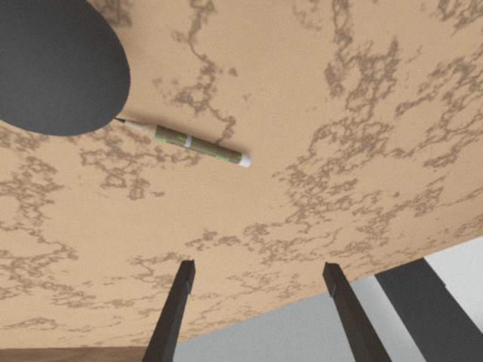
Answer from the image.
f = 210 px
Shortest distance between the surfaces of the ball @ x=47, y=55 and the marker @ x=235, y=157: 19 mm
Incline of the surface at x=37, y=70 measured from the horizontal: 23°
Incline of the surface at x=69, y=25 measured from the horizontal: 62°
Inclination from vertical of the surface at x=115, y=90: 27°
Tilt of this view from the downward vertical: 48°
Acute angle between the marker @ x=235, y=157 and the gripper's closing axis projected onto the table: 31°
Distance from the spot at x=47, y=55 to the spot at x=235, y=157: 137 mm
